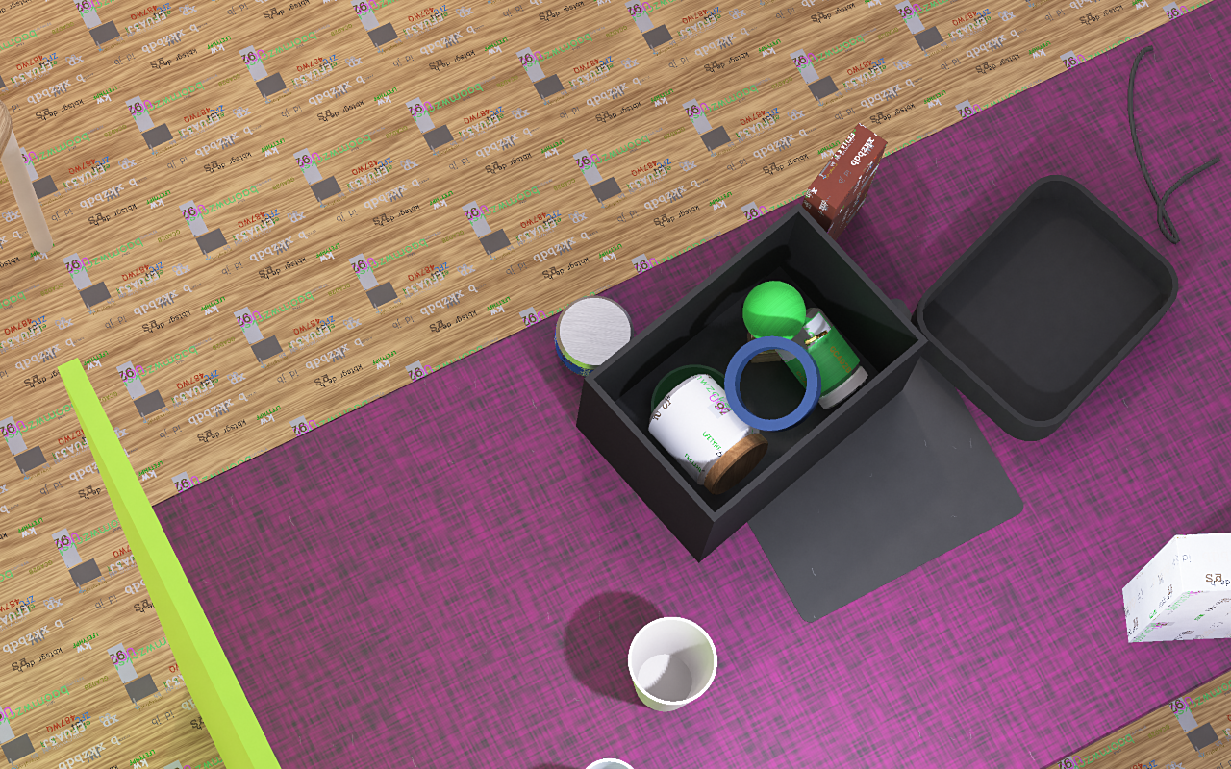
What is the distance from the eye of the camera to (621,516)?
3039mm

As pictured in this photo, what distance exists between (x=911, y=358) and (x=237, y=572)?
2.440 ft

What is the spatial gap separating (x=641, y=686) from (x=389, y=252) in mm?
1262

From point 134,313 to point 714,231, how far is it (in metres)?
0.841

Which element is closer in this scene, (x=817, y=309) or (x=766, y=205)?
(x=817, y=309)

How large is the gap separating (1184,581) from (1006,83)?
1546 mm

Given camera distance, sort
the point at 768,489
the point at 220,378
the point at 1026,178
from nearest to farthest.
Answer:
1. the point at 768,489
2. the point at 1026,178
3. the point at 220,378

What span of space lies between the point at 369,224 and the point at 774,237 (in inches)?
47.95

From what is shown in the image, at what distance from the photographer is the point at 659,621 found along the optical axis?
2.897 metres

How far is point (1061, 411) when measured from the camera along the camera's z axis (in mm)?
3102

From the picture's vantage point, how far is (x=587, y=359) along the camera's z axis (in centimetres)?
305.4

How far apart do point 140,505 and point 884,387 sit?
85.7 cm

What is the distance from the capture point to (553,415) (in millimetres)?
3069

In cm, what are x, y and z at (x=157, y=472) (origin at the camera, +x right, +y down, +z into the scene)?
(-64.0, 12.3, 395.9)

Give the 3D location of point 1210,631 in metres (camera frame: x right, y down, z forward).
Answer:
(0.629, 0.261, 3.000)

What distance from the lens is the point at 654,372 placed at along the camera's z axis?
308.6 cm

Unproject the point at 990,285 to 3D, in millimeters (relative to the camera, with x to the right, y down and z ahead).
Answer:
(415, -109, 3141)

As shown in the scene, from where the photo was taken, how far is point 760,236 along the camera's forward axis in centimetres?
296.3

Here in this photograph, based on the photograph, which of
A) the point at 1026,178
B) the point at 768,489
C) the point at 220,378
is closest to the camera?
the point at 768,489

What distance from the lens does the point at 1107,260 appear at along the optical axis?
3.159m

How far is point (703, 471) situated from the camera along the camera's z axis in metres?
2.954
